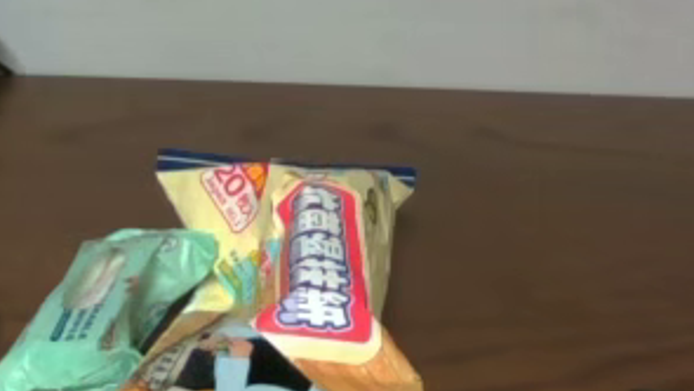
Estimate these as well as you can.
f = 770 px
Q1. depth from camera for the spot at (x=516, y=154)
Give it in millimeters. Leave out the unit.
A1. 547

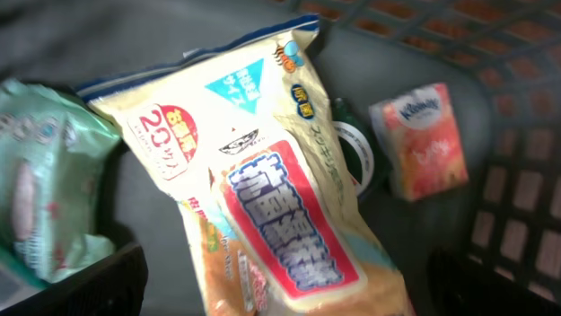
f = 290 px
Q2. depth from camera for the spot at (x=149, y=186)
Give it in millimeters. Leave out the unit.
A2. 200

